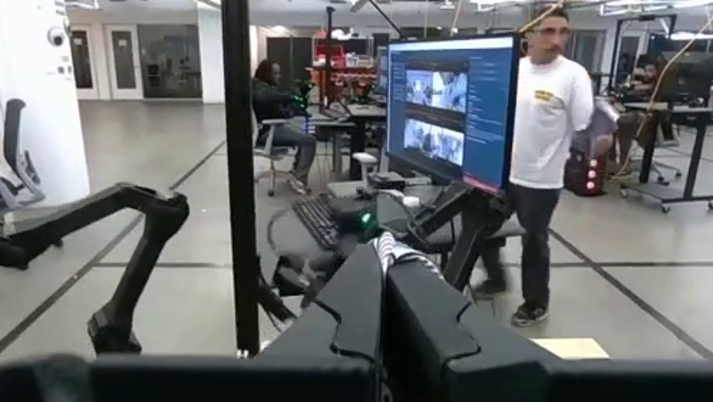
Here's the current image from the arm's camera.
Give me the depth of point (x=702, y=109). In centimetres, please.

Depth: 463.9cm.

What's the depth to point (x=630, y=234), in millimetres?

That's 4029mm.

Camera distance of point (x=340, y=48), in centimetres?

It's roughly 545.2cm from the lens.

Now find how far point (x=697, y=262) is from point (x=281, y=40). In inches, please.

About 179.1in, straight-line.

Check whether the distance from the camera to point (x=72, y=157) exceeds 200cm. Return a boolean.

True

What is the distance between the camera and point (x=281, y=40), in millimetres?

Roughly 5448mm.

